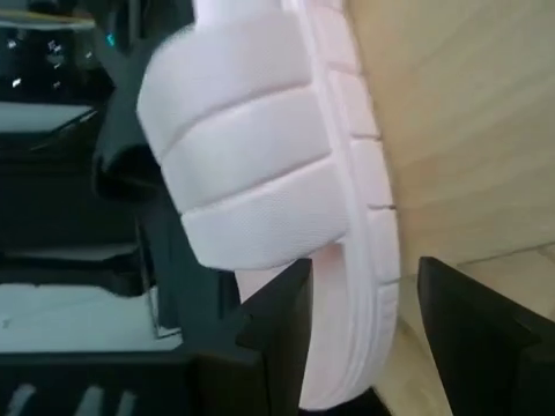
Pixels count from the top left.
the strap-up pink slide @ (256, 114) relative to gripper (mm; count right and down and forward as positive) = (-34, -42, 21)
